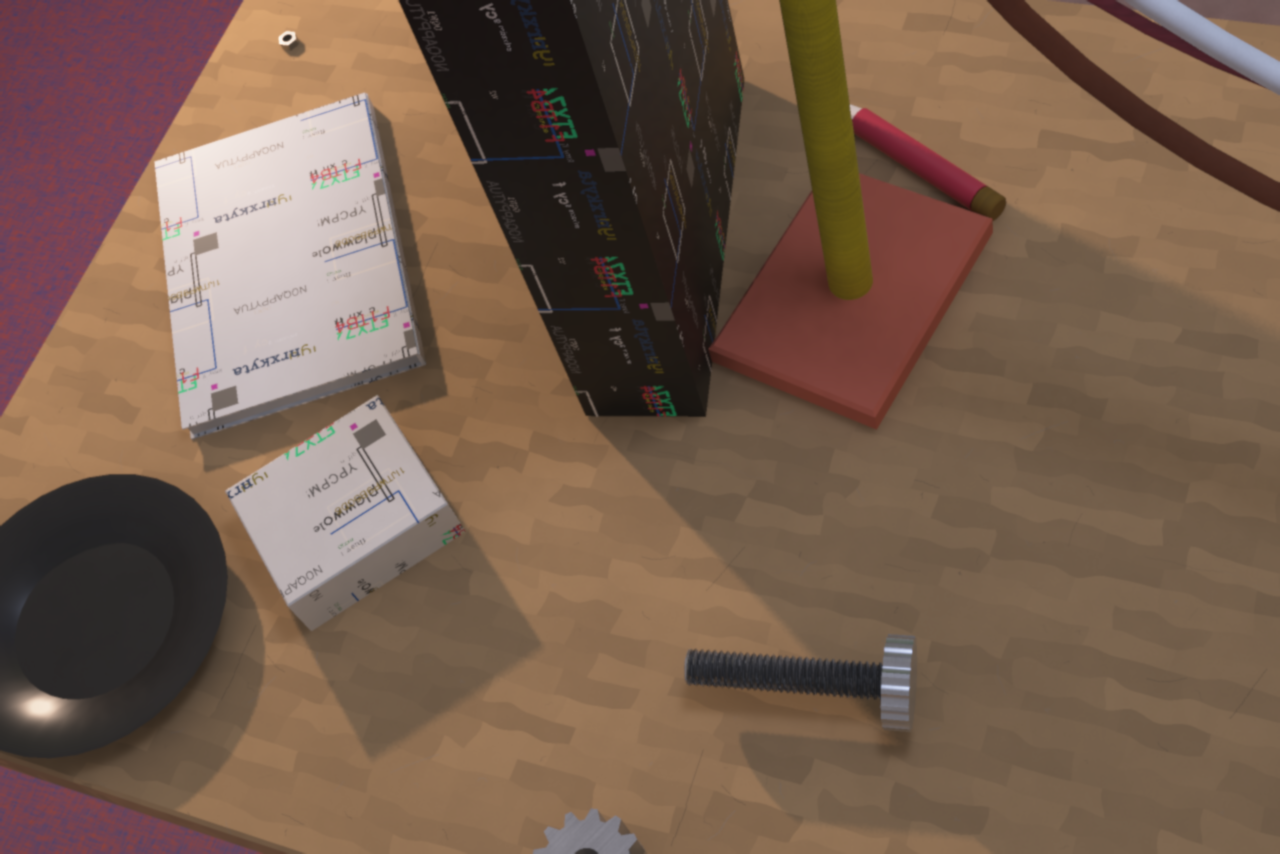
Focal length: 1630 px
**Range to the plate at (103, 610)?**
The camera is 76.8 centimeters from the plate at (103, 610).

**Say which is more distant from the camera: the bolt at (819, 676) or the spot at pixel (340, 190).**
I'd go with the spot at pixel (340, 190).

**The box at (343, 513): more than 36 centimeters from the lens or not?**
yes

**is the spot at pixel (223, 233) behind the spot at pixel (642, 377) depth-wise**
yes

